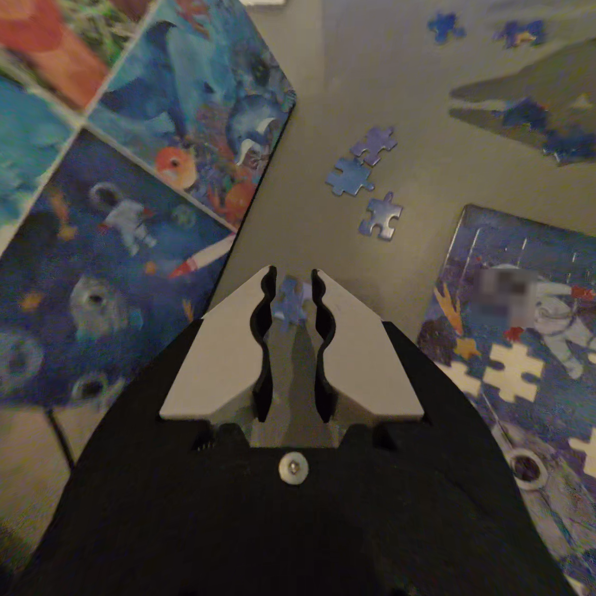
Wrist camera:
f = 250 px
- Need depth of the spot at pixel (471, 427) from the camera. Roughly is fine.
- 6 centimetres
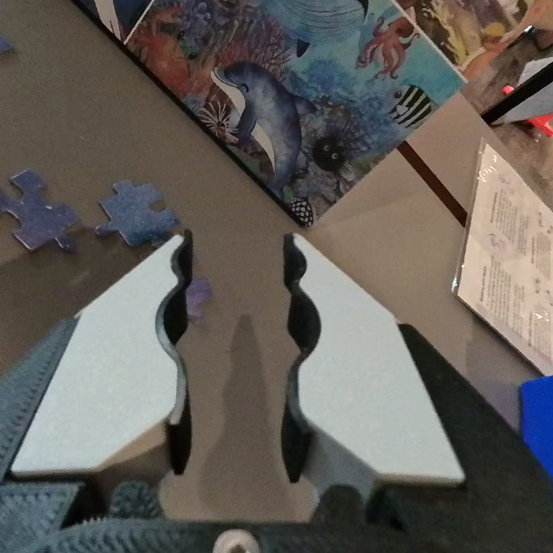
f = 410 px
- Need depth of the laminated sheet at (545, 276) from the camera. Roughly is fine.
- 41 centimetres
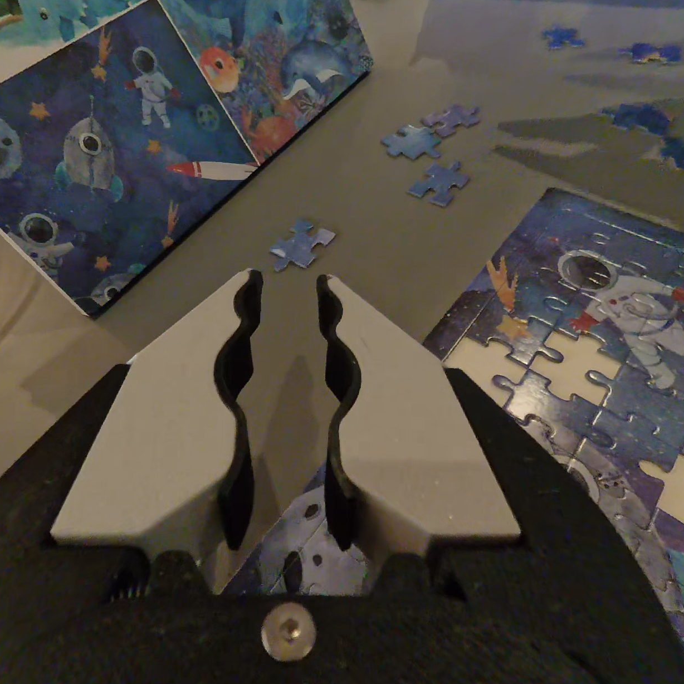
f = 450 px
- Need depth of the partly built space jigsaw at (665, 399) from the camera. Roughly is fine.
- 21 centimetres
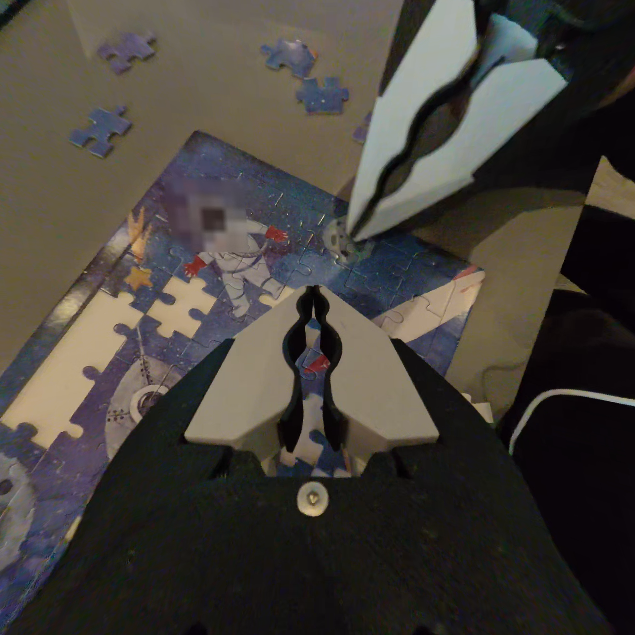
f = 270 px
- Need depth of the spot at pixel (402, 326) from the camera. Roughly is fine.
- 16 centimetres
